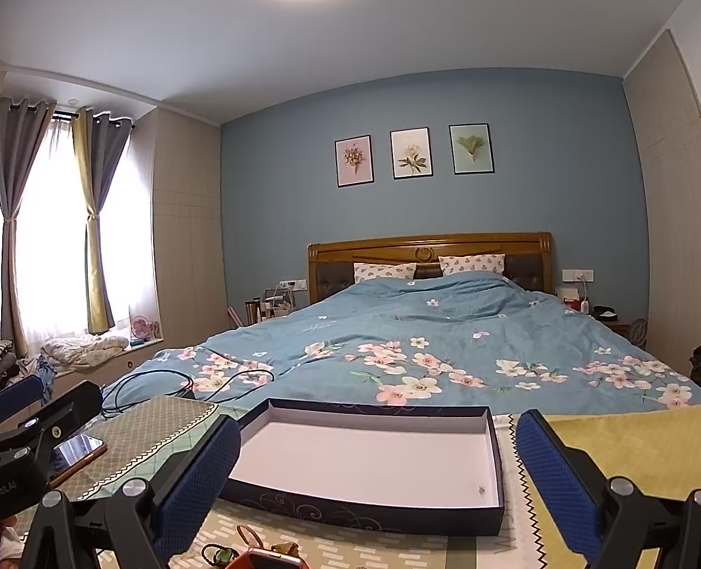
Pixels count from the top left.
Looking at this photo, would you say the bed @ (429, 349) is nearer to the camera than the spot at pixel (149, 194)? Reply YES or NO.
YES
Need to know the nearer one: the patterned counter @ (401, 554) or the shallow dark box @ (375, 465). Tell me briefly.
The patterned counter is closer.
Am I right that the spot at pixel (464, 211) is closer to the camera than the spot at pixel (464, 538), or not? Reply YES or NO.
NO
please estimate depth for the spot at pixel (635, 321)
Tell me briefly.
Maybe 74.5 in.
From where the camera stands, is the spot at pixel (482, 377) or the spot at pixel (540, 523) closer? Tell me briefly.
The spot at pixel (540, 523) is closer.
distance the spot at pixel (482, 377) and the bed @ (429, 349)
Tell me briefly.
~9.3 in
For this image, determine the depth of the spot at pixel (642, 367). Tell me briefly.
Looks like 25.0 in.
